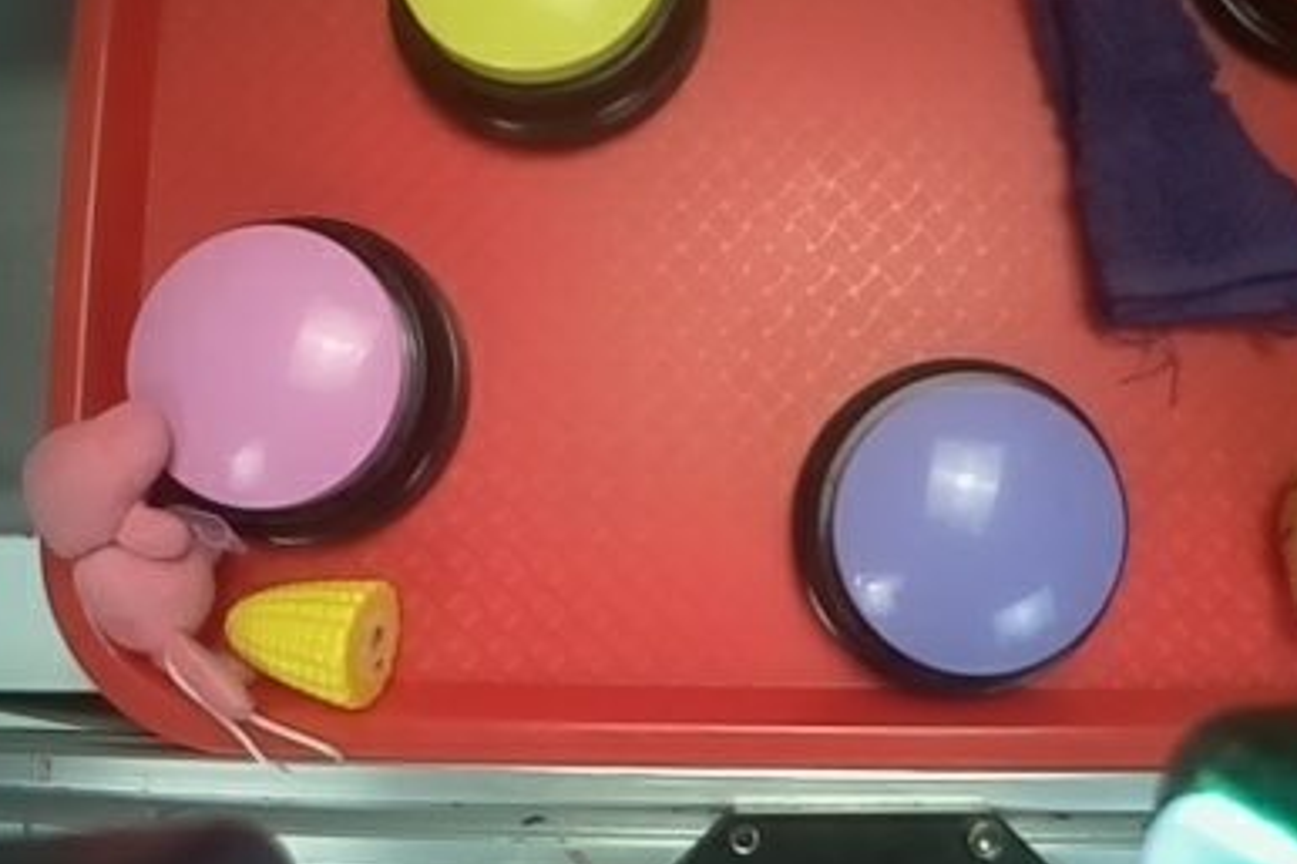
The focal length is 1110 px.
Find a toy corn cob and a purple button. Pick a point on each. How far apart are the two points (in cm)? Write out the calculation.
Toy corn cob: at (317, 640), depth ≈ 26.7 cm
Purple button: at (969, 519), depth ≈ 26.0 cm
Offset in the image plane ≈ 15.9 cm
Depth offset = 26.7 − 26.0 = 0.7 cm
Distance = √(offset in the image plane² + depth offset²) = √(15.9² + 0.7²) = 15.9 cm
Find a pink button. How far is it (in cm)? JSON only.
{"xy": [277, 368], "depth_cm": 26.3}
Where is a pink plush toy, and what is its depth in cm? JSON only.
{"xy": [122, 539], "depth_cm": 26.1}
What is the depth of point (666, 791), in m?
0.280
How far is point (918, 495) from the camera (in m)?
0.261
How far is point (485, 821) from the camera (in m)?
0.281
